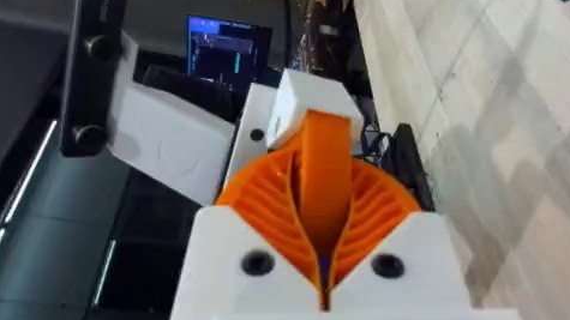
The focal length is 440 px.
Depth of the surface at (426, 59) from the viewer?
45.1 cm.
So how far is the surface at (55, 261) from the surface at (426, 59)?
395.8 cm.
Measure how far the surface at (427, 115) and the surface at (73, 199) are from each other.
413.3 cm.
Compute the depth of the surface at (427, 115) in camera coordinates.
43.2 cm.
How far into the scene is the surface at (214, 287), counting from the camera?
12.5 cm.
Please give distance of the surface at (214, 287) from the surface at (235, 154).
13.6 cm.
Out of the surface at (235, 154) and the surface at (207, 54), which is closer in?
The surface at (235, 154).
distance camera the surface at (73, 199)
402.1 cm.
